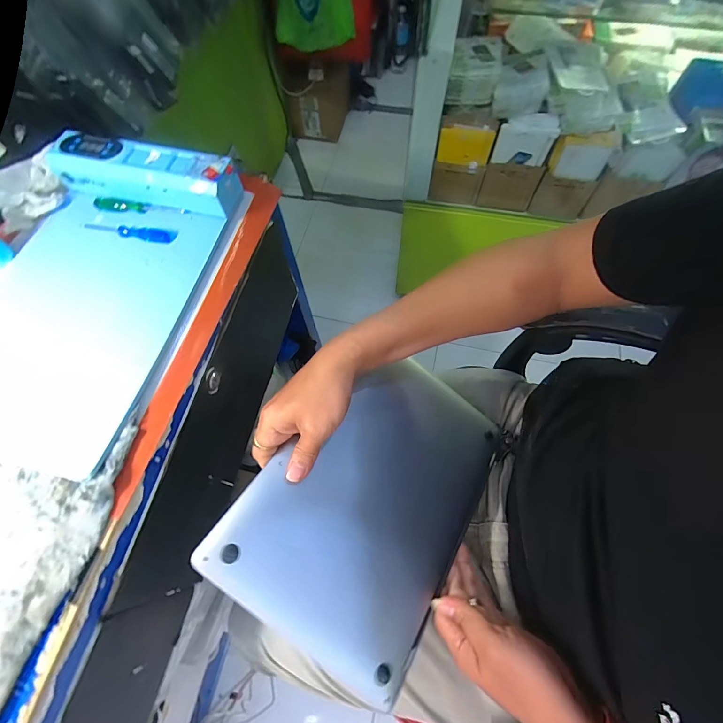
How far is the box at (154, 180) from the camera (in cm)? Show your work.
Endpoints: (41, 157), (243, 189)
Real size ~ 23.4 cm
Size in the image = sqrt((243 - 41)**2 + (189 - 157)**2) = 205 px
Focal length ~ 350 px
Depth = focal length * real size / size in the image = 350 * 23.4 / 205 = 40.0 cm
